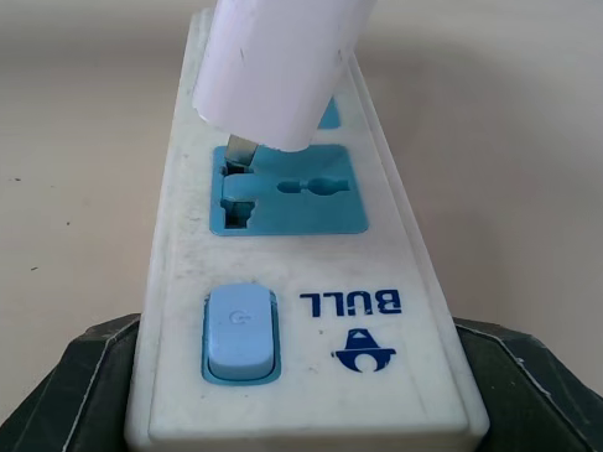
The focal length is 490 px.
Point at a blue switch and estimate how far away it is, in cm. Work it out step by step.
Position in the image: (240, 339)
Edges: (206, 332), (273, 332)
Span in pixels = 273 - 206 = 67 px
Real span ≈ 1.1 cm
Depth = focal length × real span / span in pixels = 490 × 1.1 / 67 = 8.0 cm
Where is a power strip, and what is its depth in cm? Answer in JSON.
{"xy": [301, 377], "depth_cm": 7.5}
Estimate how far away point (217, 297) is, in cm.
8.1
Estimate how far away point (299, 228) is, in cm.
9.5
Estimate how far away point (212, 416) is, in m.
0.07
